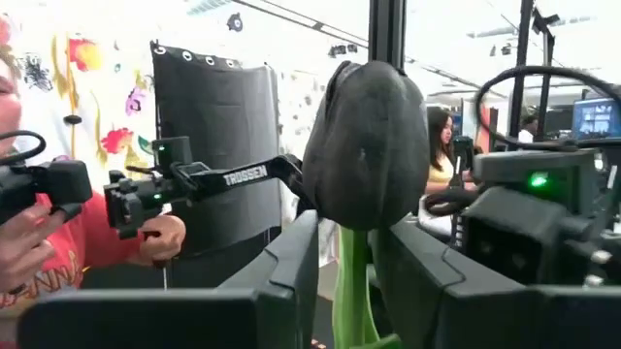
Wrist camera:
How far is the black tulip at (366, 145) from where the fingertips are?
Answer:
The gap is 3.9 cm.
